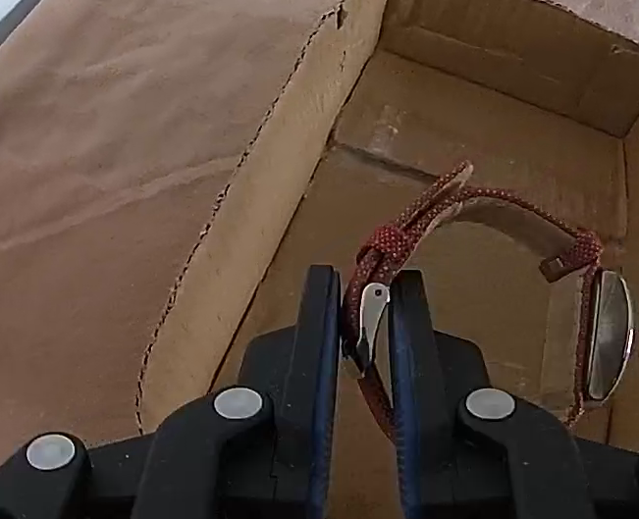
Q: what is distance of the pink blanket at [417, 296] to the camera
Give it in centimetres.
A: Pink blanket not visible.
Q: Please tell me the depth of pixel [30, 408] as seen from the camera. Give it in centimetres.
A: 21 centimeters.
